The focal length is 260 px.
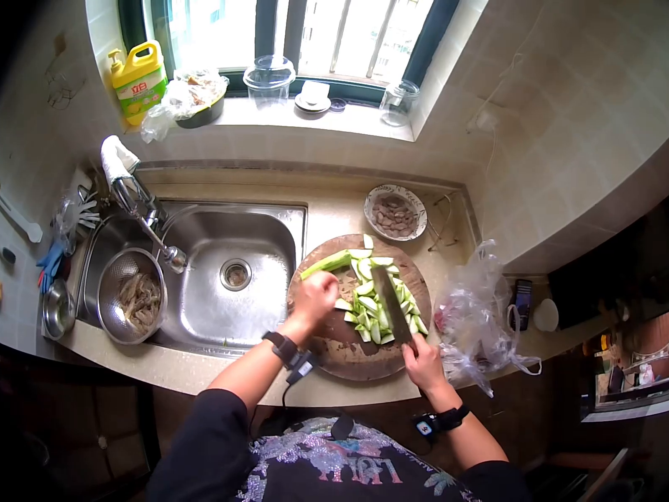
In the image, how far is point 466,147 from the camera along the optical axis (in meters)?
0.542

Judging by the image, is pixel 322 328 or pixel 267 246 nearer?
pixel 322 328

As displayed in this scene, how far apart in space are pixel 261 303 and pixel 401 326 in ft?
1.612

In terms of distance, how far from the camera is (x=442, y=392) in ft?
1.207

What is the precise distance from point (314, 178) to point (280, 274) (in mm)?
333

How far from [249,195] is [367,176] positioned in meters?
0.345

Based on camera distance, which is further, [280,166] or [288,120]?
[280,166]

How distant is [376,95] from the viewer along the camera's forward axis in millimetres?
558

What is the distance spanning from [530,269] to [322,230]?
2.116ft

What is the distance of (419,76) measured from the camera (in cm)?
50.8

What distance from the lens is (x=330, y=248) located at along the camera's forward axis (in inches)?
24.41

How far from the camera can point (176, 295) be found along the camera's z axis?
2.356 feet

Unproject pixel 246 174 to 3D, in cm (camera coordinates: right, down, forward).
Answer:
(-25.6, -21.3, 67.8)

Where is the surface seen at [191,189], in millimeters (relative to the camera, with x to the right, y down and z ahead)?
(-451, -181, 694)

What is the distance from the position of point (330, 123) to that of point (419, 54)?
285mm

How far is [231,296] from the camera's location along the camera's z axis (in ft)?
2.581

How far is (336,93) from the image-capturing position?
57.3 centimetres

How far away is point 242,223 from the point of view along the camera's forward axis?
0.869 metres

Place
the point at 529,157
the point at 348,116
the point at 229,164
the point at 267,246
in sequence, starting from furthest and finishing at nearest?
the point at 267,246 → the point at 229,164 → the point at 348,116 → the point at 529,157

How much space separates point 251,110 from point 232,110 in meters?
0.054

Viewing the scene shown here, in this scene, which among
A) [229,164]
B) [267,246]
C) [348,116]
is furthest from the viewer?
[267,246]

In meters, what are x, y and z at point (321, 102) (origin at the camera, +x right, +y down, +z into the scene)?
(-0.040, -0.368, 0.566)

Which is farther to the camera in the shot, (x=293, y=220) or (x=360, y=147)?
(x=293, y=220)
